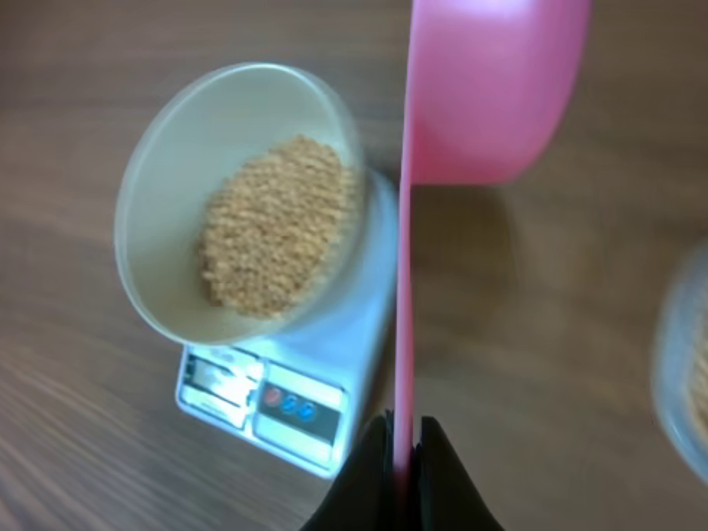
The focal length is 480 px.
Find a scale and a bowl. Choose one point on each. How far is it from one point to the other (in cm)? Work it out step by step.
Scale: at (278, 388), depth ≈ 33.0 cm
Bowl: at (254, 103), depth ≈ 30.7 cm
Gap across the image ≈ 18.9 cm
Depth gap = 33.0 - 30.7 = 2.3 cm
Total distance = √(gap across the image² + depth gap²) = √(18.9² + 2.3²) = 19.0 cm
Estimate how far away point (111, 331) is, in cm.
42.6
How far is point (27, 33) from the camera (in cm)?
57.7
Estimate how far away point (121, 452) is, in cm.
39.6
